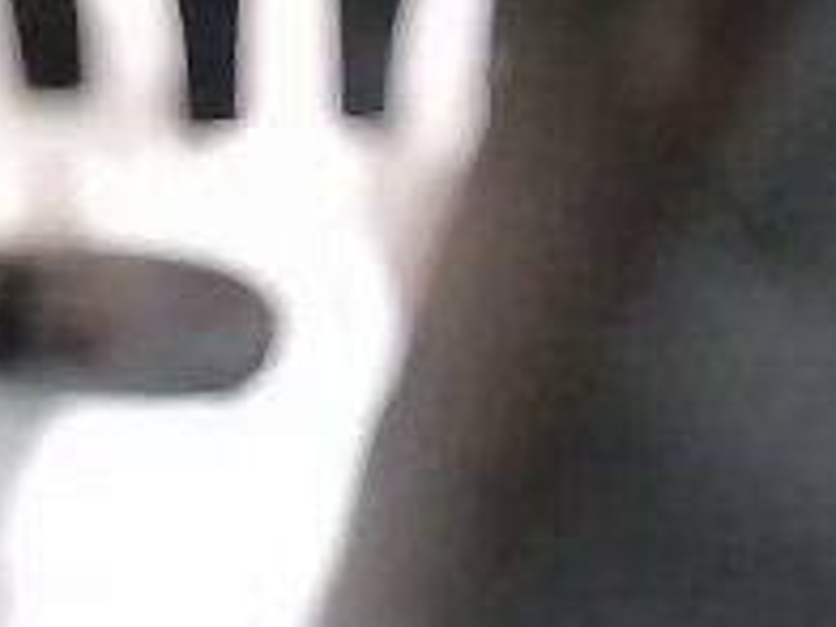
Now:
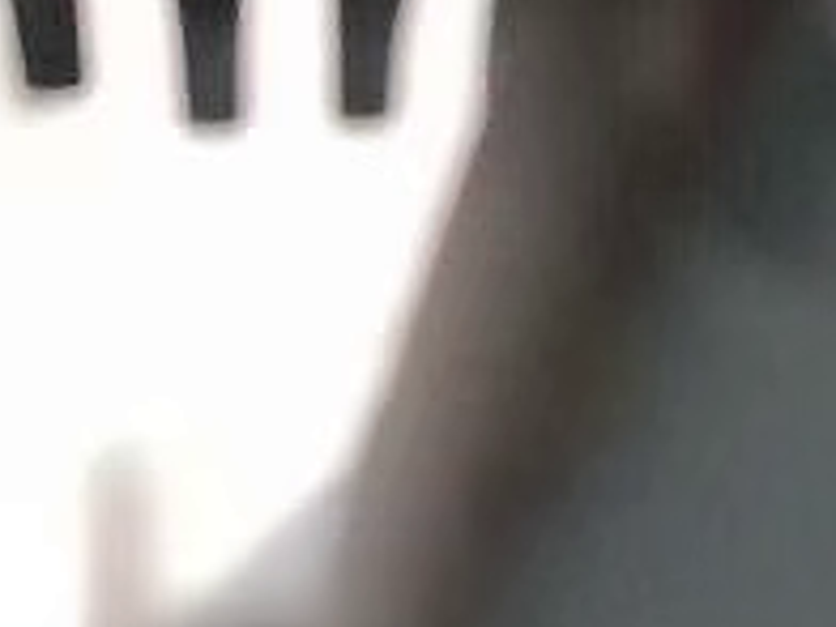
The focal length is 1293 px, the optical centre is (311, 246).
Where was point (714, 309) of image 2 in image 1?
on the gripper
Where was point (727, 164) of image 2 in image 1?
on the gripper
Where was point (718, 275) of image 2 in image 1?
on the gripper
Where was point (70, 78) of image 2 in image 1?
on the gripper
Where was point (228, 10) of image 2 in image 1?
on the gripper
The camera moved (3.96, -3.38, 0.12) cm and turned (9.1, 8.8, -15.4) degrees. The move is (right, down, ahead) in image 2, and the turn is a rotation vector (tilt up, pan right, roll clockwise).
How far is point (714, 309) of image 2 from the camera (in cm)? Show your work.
Match in image 1: it moves with the camera, so can't triangulate
Depth ≈ 4.7 cm
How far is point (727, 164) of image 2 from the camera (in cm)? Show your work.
Match in image 1: it moves with the camera, so can't triangulate
Depth ≈ 4.3 cm
